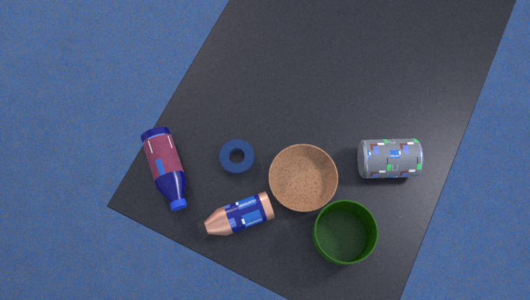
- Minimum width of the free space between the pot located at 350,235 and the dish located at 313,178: 0.8 cm
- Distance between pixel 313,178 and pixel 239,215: 17.3 cm
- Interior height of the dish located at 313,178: 3.2 cm
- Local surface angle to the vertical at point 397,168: 43°
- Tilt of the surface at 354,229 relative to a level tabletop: 0°
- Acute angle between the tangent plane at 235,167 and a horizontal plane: 0°
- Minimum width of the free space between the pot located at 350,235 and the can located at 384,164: 6.1 cm
